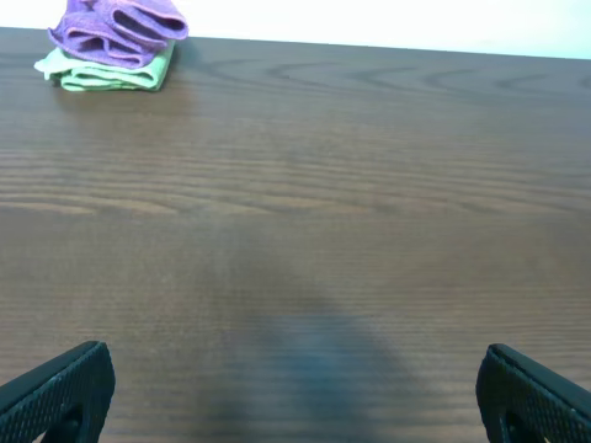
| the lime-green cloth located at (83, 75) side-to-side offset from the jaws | 0.22 meters to the left |
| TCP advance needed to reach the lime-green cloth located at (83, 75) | 0.37 meters |
